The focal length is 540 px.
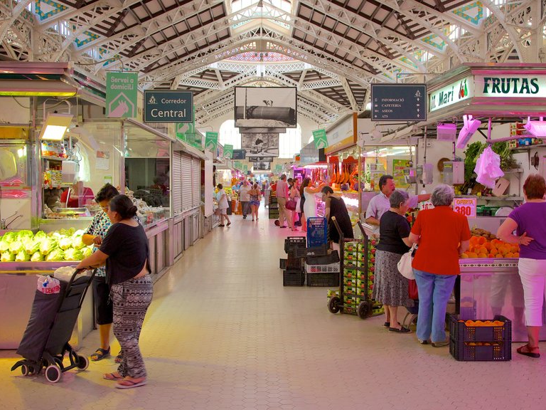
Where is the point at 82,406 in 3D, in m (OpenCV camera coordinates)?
(-1.27, 1.35, 3.71)

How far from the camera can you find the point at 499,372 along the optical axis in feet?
13.8

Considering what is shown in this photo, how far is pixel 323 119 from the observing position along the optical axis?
43.0 metres

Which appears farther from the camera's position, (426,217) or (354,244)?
(354,244)

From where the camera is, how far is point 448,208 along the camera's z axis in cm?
466

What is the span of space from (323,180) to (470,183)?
351 inches

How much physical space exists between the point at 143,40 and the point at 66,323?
1845 cm

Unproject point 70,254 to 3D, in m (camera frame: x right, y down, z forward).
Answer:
(-1.87, 0.46, 5.14)

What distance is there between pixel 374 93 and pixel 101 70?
15618 mm

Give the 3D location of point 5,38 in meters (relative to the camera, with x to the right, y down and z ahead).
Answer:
(-7.04, -4.38, 14.73)

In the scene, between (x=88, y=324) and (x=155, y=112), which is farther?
(x=155, y=112)

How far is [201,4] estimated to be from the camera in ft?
59.7

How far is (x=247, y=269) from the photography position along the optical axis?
9.47m

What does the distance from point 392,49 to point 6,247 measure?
61.7ft

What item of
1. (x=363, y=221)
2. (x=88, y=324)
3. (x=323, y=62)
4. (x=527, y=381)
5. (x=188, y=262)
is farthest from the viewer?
(x=323, y=62)

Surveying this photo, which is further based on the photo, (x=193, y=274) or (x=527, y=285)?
(x=193, y=274)

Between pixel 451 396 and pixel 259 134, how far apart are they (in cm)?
2433

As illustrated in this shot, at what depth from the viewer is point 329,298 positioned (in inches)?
251

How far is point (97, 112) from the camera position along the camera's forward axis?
23.2 feet

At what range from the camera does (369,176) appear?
30.5 feet

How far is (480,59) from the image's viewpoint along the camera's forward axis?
52.9 ft

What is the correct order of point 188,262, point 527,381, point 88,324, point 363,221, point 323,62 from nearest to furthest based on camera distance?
point 527,381, point 88,324, point 363,221, point 188,262, point 323,62

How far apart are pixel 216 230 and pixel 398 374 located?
44.4ft
